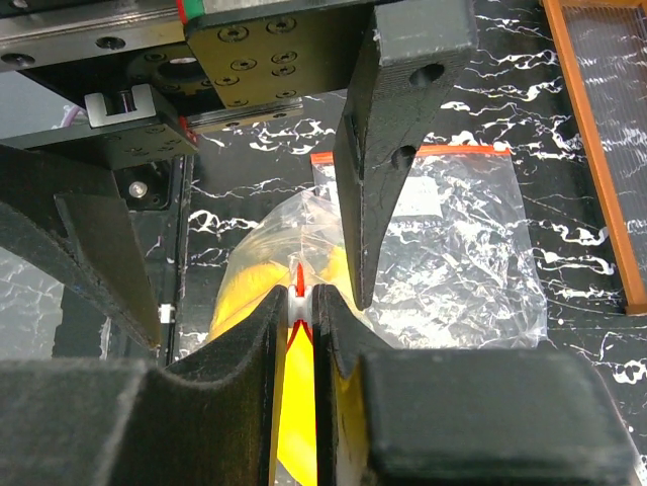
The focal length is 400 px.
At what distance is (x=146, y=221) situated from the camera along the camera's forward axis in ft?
1.529

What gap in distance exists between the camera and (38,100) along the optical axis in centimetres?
49.6

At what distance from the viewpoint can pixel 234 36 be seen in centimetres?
8.3

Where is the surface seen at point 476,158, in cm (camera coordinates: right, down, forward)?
(20.3, -11.7, 52.8)

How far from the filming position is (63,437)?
2.9cm

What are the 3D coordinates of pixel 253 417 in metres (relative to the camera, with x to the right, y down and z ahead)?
(-0.011, 0.027, 0.064)

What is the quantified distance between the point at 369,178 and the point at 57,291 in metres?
0.440

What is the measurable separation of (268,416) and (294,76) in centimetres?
8.7

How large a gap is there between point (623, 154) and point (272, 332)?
2.115 feet

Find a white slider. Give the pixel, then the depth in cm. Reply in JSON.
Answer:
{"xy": [299, 302], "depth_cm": 13.6}

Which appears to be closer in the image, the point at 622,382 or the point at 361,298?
the point at 361,298

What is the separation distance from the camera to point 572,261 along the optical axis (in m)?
0.499

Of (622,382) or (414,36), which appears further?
(622,382)

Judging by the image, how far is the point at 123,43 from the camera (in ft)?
0.295

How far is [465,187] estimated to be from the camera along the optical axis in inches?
20.24

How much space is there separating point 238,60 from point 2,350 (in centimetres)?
47.4

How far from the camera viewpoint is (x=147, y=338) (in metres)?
0.163

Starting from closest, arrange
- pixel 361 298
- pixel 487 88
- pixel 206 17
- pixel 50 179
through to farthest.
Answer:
pixel 206 17 < pixel 50 179 < pixel 361 298 < pixel 487 88
